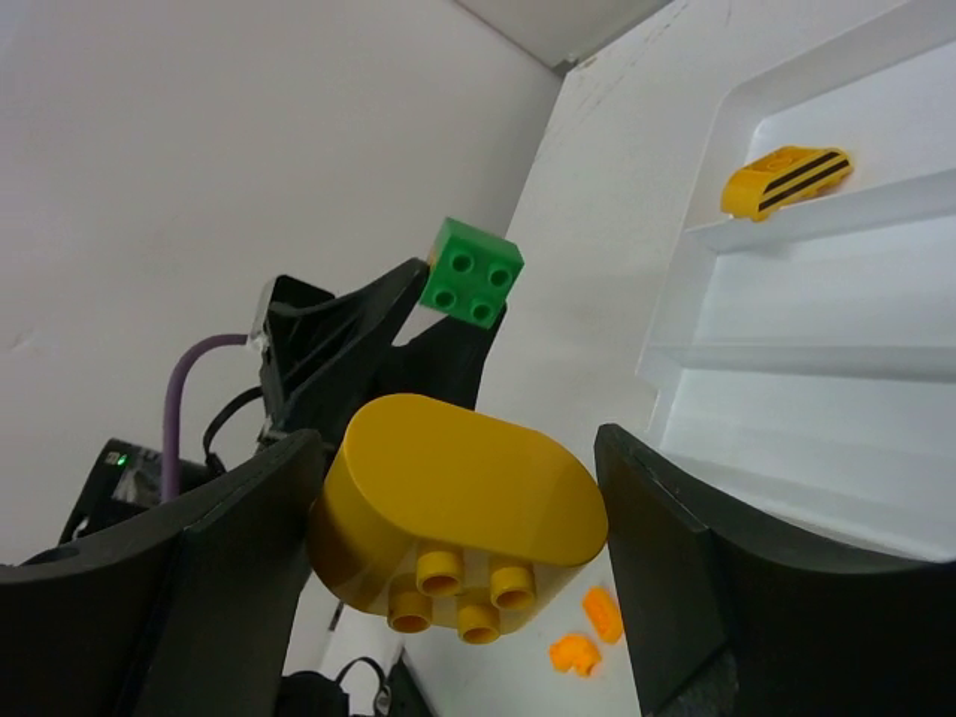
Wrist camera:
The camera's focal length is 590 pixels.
In the comparison between the yellow studded plastic brick near [453, 519] and the green studded plastic brick near [475, 265], the closer to the camera is the yellow studded plastic brick.
Measured across, the yellow studded plastic brick near [453, 519] comes to 0.05 m.
